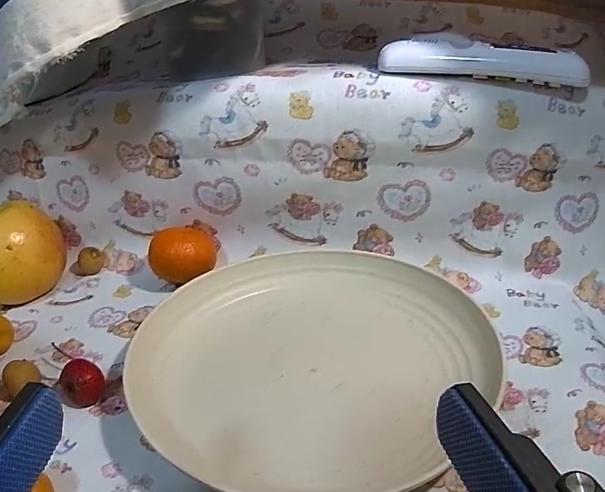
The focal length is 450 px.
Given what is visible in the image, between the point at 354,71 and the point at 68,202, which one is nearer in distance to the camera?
the point at 354,71

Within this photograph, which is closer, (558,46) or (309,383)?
(309,383)

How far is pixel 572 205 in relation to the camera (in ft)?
0.923

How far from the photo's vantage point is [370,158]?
0.941 feet

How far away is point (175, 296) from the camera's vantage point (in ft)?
0.866

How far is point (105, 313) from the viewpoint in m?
0.300

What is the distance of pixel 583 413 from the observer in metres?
0.192

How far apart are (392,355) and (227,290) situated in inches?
4.47

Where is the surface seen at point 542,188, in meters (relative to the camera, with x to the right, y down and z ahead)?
(0.166, -0.040, 0.279)

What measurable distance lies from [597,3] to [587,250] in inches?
10.87

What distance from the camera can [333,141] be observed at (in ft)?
0.929

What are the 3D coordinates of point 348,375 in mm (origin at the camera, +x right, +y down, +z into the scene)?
(25, 68, 232)

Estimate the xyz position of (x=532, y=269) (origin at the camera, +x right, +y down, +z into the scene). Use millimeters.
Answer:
(175, 17, 311)

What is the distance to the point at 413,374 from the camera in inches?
9.08

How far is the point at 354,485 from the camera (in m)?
0.170

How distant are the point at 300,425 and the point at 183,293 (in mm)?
113

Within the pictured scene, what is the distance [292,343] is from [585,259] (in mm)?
230

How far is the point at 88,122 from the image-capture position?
30.7cm

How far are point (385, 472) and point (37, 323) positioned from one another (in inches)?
10.27

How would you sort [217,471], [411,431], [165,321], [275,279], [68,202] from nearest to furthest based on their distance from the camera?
[217,471]
[411,431]
[165,321]
[275,279]
[68,202]

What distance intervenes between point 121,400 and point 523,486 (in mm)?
213

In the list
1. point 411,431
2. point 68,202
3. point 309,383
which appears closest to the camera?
point 411,431

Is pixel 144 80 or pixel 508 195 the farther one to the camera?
pixel 144 80
